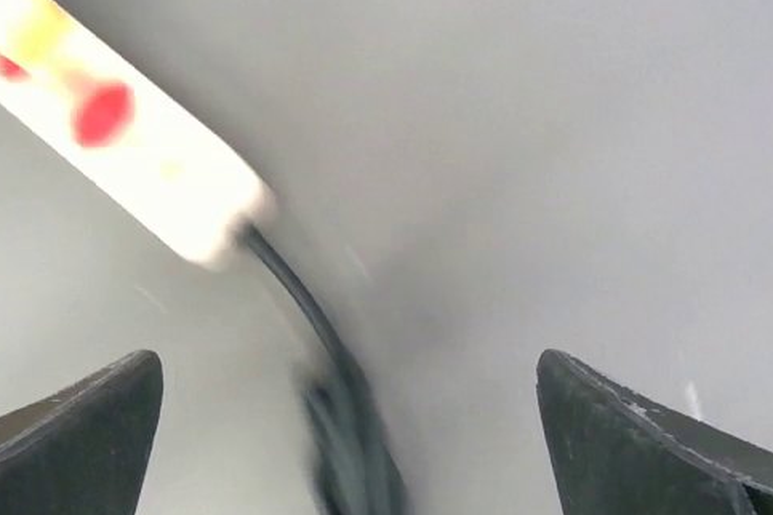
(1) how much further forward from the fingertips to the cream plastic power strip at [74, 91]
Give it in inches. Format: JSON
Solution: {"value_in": 5.8}
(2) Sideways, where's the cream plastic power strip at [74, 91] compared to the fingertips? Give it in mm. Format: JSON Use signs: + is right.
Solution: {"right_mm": -116}
